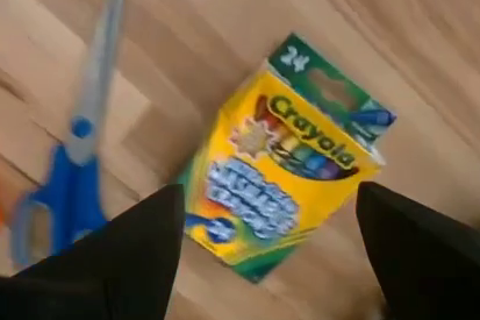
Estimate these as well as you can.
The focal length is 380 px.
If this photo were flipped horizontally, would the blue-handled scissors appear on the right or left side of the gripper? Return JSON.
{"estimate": "right"}
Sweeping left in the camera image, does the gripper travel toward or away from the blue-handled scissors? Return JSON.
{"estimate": "toward"}
